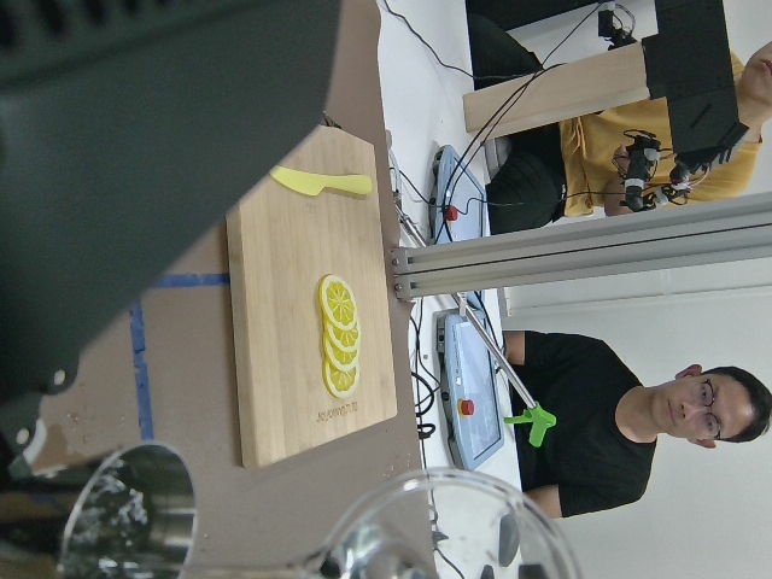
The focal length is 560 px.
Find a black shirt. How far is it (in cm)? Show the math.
Pixel: (574, 374)
Opposite edges: (583, 337), (586, 512)
Apparent size = √((586 − 583)² + (512 − 337)²) = 175 px
Physical size ≈ 45.9 cm
Depth = focal length × physical size / apparent size = 560 × 45.9 / 175 = 146.9 cm
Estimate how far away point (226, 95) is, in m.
0.068
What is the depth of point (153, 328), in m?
0.406
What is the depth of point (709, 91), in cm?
108.4
